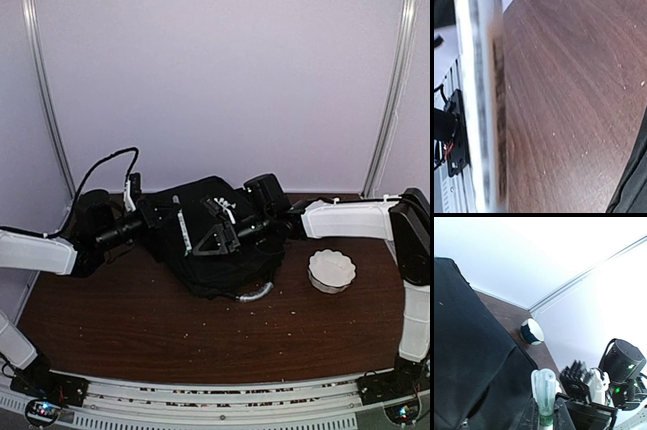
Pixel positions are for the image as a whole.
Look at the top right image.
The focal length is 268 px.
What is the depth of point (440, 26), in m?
0.11
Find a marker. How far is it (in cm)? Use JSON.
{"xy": [480, 85], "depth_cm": 6.4}
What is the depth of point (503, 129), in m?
0.07
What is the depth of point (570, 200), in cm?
27.1
